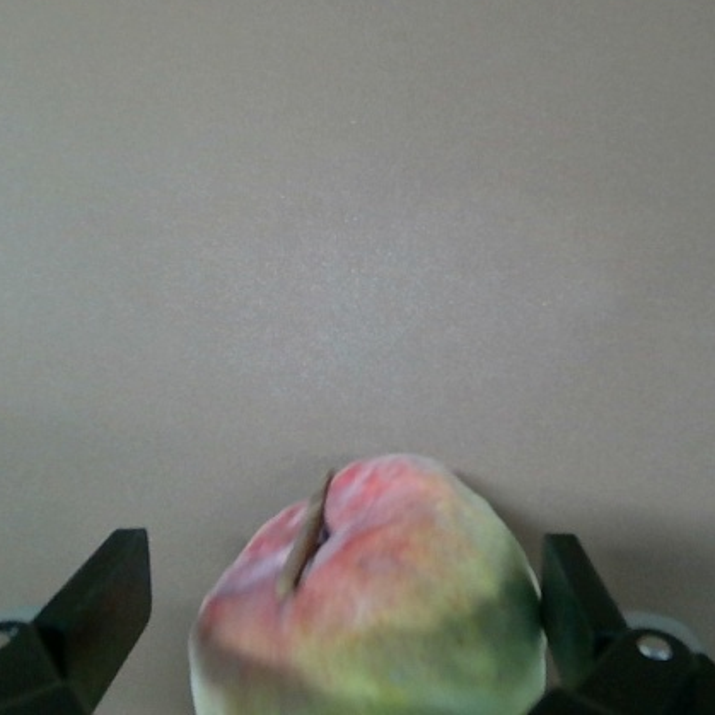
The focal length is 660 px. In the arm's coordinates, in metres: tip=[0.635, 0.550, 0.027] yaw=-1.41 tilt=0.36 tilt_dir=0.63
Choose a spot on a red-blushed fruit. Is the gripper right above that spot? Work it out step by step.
Red-blushed fruit: at (410, 616)
Spot straight below the gripper: (349, 548)
Gap right in the image ≈ 0.020 m
Gap up in the image ≈ -0.006 m
Image right, in the arm's axes = (cos(yaw), sin(yaw)) = (cos(-1.41), sin(-1.41)) = (0.160, -0.987)
Image up, in the arm's axes = (-sin(yaw), cos(yaw)) = (0.987, 0.160)
Move = gap right · image right + gap up · image up = 0.020 · (0.160, -0.987) + (-0.006) · (0.987, 0.160) = (-0.003, -0.021) m
New position = tip + move = (0.635, 0.550) + (-0.003, -0.021) = (0.632, 0.529) m
Length of the move = √((-0.003)² + (-0.021)²) = 0.021 m
Lined up (within 0.02 m)? 0.021 ≥ 0.02, so no
